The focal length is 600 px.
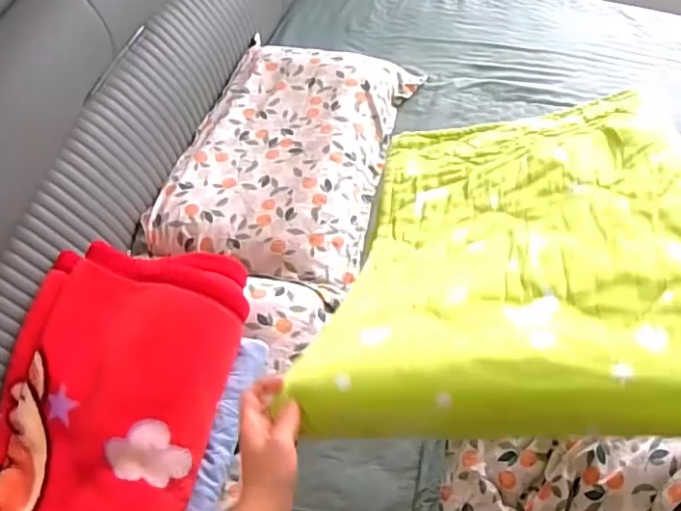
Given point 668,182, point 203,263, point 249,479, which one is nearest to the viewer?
point 249,479

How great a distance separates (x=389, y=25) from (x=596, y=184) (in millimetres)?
1061

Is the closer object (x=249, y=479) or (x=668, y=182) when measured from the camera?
(x=249, y=479)

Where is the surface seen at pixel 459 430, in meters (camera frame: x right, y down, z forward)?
(0.108, 0.160, 0.518)

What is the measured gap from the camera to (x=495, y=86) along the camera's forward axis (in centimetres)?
141.1

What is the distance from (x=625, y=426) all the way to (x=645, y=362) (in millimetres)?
62

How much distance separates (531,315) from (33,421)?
2.363ft

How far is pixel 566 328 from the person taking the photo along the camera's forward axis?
0.54m

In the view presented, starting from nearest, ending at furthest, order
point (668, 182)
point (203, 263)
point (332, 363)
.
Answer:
point (332, 363), point (668, 182), point (203, 263)

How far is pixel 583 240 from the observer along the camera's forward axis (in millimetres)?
642

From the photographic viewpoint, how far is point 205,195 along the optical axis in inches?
47.22

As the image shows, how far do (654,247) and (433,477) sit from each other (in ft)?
1.78

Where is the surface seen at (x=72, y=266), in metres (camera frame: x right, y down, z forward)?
(-0.453, -0.002, 0.926)

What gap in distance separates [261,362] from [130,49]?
70.7 cm

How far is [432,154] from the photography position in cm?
97.9

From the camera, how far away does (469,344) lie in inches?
21.47

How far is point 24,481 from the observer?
0.74 meters

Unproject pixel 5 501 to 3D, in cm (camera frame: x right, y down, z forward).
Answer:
(-50.8, 31.1, 71.0)

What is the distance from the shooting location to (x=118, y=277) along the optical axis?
908 mm

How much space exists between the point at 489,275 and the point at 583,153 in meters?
0.27

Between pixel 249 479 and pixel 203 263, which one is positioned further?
pixel 203 263

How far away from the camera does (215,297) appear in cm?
90.7
